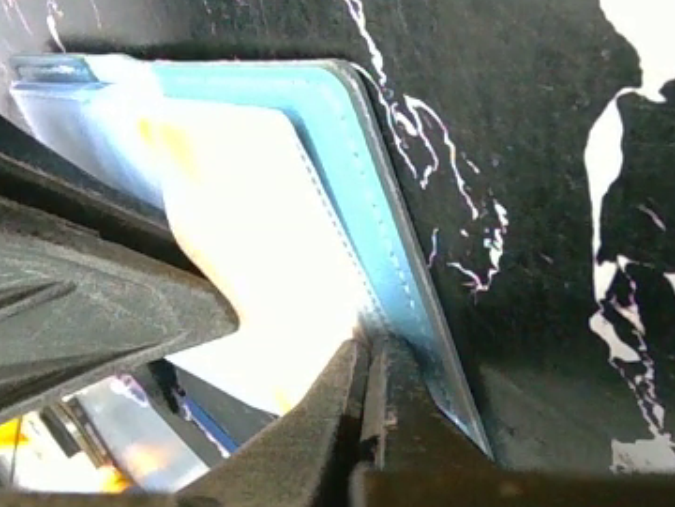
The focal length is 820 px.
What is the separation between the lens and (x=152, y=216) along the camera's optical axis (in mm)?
191

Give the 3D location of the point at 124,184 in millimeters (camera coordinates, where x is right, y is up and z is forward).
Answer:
(-52, 17, 205)

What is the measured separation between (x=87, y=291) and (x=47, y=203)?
0.87 inches

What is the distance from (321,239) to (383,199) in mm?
20

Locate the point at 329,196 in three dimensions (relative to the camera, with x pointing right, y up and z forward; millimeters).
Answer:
(-1, 9, 134)

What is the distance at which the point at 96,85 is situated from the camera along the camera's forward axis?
19.5 centimetres

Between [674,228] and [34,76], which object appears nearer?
[674,228]

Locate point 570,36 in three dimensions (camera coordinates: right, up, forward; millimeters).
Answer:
(24, 22, 81)

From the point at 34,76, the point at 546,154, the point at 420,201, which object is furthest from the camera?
the point at 34,76

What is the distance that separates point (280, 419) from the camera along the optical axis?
3.95 inches

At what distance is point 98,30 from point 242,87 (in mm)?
67

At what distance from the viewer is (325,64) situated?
11.9cm

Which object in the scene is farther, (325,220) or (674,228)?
(325,220)

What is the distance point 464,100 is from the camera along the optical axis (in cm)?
10.0

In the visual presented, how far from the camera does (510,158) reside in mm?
99

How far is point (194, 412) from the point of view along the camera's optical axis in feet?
1.182

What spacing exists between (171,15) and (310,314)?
6.2 cm

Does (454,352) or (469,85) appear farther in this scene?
(454,352)

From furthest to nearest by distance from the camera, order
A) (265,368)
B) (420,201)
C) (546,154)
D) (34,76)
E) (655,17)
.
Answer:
(34,76) → (265,368) → (420,201) → (546,154) → (655,17)

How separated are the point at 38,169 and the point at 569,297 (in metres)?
0.130

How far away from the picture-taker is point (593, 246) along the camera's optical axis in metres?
0.096

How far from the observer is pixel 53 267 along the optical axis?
17.9cm

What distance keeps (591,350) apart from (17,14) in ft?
0.631
